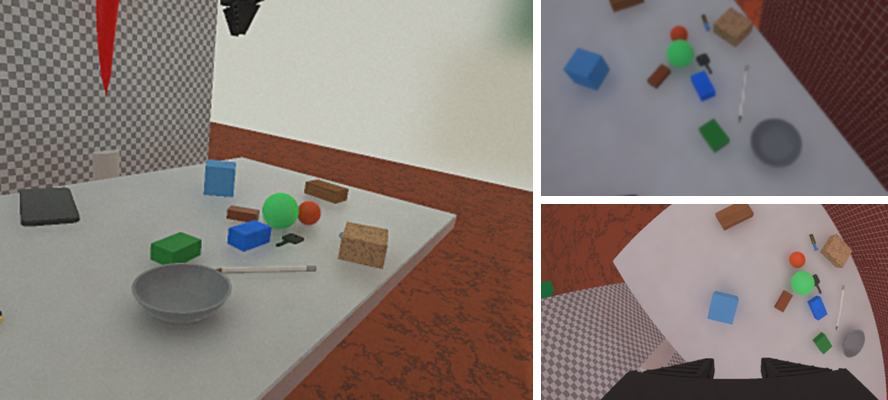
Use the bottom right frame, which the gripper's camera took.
What's the distance from my viewpoint to the block seen at (723, 307)?
35.0 centimeters
What's the distance from my viewpoint to the battery seen at (813, 242)?
34.4 centimeters
What's the distance from my viewpoint to the ball seen at (802, 282)?
32.3 centimeters
What's the distance from my viewpoint to the spot at pixel (645, 233)?
39.3 centimeters
What's the distance from my viewpoint to the spot at pixel (627, 222)?
103.9 centimeters
What's the distance from my viewpoint to the spot at pixel (763, 273)?
38.2 centimeters
Work out how far the spot at pixel (656, 257) is from the camera's viewpoint.
40.1 centimeters
From the camera's point of view, which is nearer: the spot at pixel (873, 266) or the spot at pixel (556, 354)?
The spot at pixel (556, 354)
